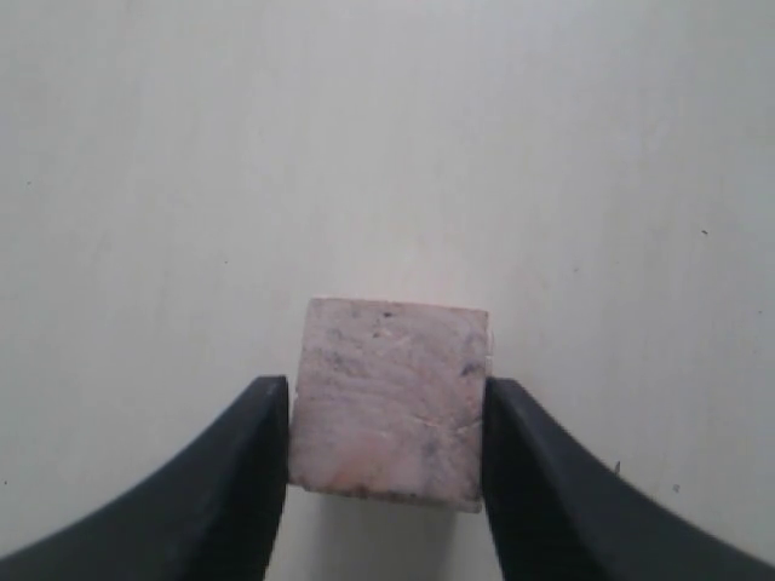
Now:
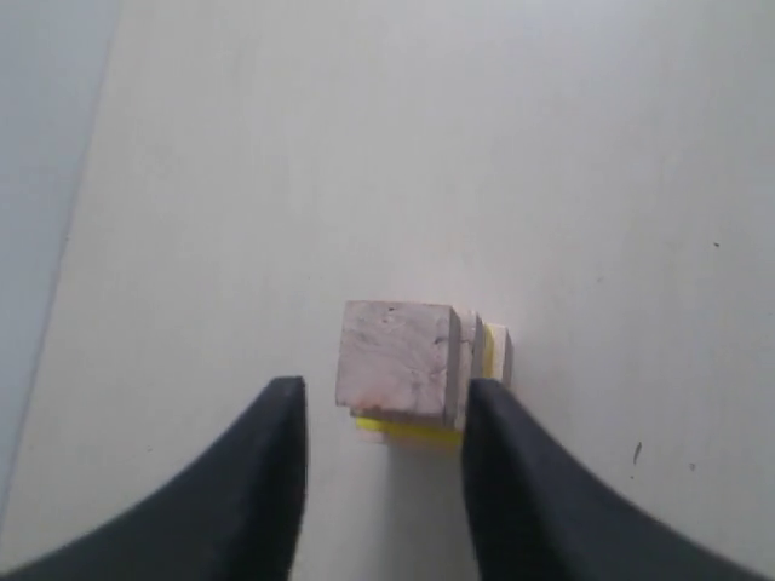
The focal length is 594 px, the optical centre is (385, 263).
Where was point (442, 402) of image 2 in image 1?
[475, 477]
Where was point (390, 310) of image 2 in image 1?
[385, 316]
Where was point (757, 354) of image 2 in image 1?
[748, 355]
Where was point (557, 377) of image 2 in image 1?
[525, 380]
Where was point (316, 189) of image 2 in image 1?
[229, 139]
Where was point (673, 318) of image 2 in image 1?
[658, 313]
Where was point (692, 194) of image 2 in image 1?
[679, 169]
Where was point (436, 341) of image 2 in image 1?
[465, 372]
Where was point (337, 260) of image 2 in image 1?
[255, 232]
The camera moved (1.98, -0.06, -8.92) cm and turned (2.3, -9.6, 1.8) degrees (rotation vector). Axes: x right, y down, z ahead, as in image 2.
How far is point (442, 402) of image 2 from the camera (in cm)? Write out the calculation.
Match in image 1: (475, 477)
Lens distortion: small
Corrected for the turn = (475, 477) rotated by (-2.3, 9.6, -1.8) degrees = (590, 509)
Disparity in x = 590 - 442 = 148 px
Pixels from centre = 590 - 385 = 205 px
Depth = (focal length × move right - pixels from centre × move ahead) / disparity = (594 × 1.98 - 205 × (-8.92)) / 148 = (1176.12 - (-1828.6)) / 148 = 3004.72 / 148 = 20.3 cm
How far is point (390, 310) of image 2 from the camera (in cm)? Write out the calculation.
Match in image 1: (385, 316)
Lens distortion: small
Corrected for the turn = (385, 316) rotated by (-2.3, 9.6, -1.8) degrees = (488, 340)
Disparity in x = 488 - 390 = 98 px
Pixels from centre = 488 - 385 = 103 px
Depth = (focal length × move right - pixels from centre × move ahead) / disparity = (594 × 1.98 - 103 × (-8.92)) / 98 = (1176.12 - (-918.76)) / 98 = 2094.88 / 98 = 21.4 cm
